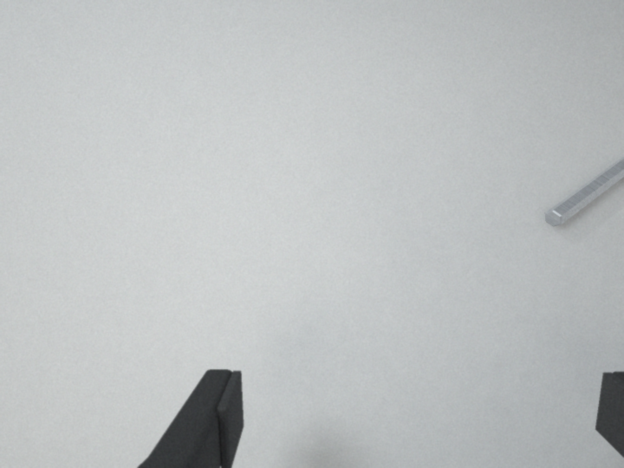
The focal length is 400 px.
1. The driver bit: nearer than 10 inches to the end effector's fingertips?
Yes
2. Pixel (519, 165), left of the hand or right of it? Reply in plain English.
To bring the tool in line with pixel (519, 165), nudge it right.
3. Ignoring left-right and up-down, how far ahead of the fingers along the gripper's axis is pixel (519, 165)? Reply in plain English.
The gripper's remaining advance to be level with pixel (519, 165) is 4.8 inches.
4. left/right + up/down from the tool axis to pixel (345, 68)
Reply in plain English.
The alignment correction needed for pixel (345, 68) in the gripper frame is 0.3 inches left and 4.3 inches up.
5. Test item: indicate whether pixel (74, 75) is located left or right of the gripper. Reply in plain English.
Compared with the jaws, pixel (74, 75) is off to the left.
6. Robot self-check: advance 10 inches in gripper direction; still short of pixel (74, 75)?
No
